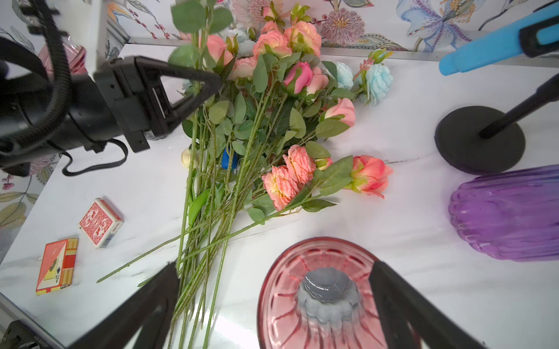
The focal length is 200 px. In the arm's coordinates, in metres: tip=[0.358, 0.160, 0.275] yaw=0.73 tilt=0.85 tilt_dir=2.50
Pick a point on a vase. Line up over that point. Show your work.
Vase: at (503, 208)
Spot straight below the gripper: (289, 268)
Error right in the picture ~ 0.234 m
Error up in the picture ~ 0.055 m
Picture right, in the arm's axes = (cos(yaw), sin(yaw)) = (cos(0.73), sin(0.73)) = (0.745, 0.667)
Picture up, in the arm's axes = (-sin(yaw), cos(yaw)) = (-0.667, 0.745)
Move = error right * picture right + error up * picture up = 0.234 * (0.745, 0.667) + 0.055 * (-0.667, 0.745) = (0.138, 0.197) m
New position = tip + move = (0.358, 0.160) + (0.138, 0.197) = (0.496, 0.357) m
Distance to move = sqrt(0.138**2 + 0.197**2) = 0.241 m
Lined up before moving (within 0.02 m)? 0.241 >= 0.02, so no
